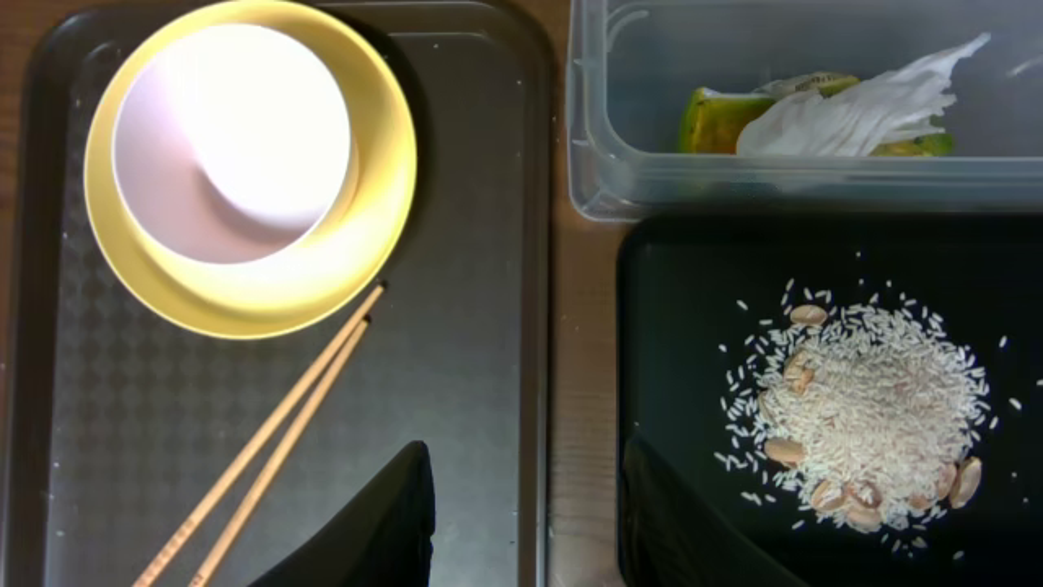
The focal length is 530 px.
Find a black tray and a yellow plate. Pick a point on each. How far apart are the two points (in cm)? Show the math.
Black tray: at (142, 398), depth: about 30.2 cm
Yellow plate: at (251, 300), depth: about 29.9 cm
Gap in the image plane: about 8.7 cm
Depth gap = 30.2 - 29.9 = 0.3 cm
Total distance = sqrt(gap in the image plane^2 + depth gap^2) = sqrt(8.7^2 + 0.3^2) = 8.7 cm
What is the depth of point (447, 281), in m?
0.296
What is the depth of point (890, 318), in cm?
28.1
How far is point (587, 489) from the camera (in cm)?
28.9
